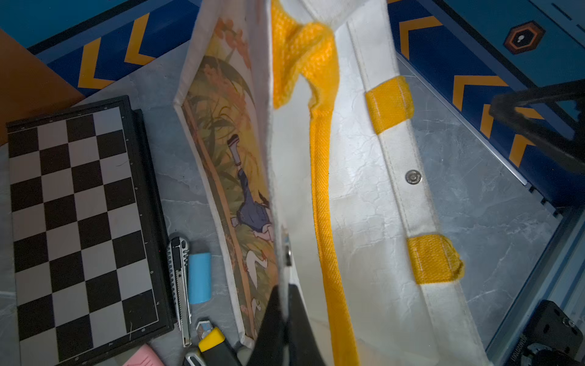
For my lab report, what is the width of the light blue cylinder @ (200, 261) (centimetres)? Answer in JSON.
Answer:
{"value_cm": 2.8}
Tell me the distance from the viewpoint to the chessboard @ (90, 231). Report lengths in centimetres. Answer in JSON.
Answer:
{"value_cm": 26.2}
